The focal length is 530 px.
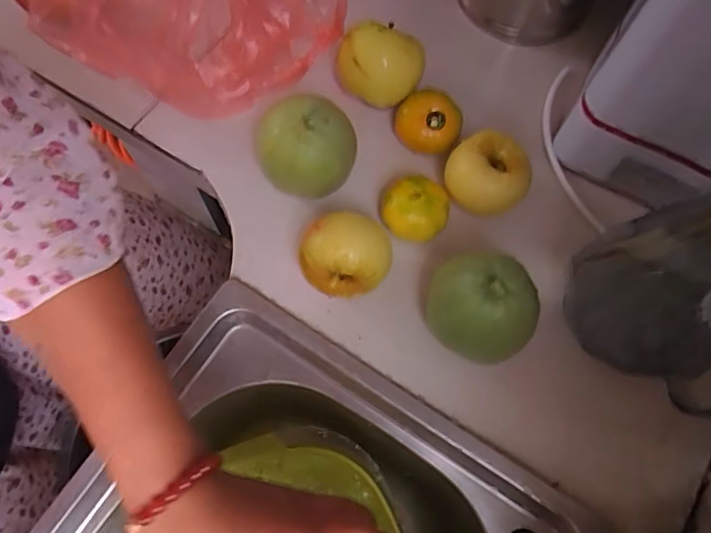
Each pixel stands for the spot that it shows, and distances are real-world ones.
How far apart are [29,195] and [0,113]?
4.2 cm

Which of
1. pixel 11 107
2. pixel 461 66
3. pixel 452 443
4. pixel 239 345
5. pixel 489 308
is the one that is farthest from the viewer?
pixel 461 66

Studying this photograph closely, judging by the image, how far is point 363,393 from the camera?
0.44m

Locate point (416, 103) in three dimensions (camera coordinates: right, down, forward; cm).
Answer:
(5.6, -15.1, 48.5)

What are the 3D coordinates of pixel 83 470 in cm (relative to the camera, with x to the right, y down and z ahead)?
(-21.3, 15.9, 40.9)

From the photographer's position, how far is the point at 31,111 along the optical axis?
0.882ft

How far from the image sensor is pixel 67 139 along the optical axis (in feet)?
0.94

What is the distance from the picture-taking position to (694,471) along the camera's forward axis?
0.42m

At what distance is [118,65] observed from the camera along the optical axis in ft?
1.56

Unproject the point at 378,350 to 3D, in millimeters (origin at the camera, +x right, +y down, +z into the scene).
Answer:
(20, 72, 453)

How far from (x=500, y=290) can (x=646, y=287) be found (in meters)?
0.13

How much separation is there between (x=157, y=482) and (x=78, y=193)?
16.0 cm

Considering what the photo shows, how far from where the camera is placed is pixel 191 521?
262 millimetres

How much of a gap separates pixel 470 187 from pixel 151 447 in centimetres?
31.9

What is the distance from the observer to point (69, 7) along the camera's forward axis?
0.49 meters

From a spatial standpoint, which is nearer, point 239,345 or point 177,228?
point 239,345

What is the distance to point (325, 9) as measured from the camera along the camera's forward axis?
0.53 m

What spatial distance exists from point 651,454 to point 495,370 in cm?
13.5

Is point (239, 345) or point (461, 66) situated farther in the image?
point (461, 66)

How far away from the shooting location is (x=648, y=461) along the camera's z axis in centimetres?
42.5

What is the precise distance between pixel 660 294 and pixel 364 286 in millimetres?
223

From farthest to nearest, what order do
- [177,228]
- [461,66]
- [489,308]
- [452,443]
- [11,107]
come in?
1. [177,228]
2. [461,66]
3. [452,443]
4. [489,308]
5. [11,107]

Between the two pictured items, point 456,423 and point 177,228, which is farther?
point 177,228
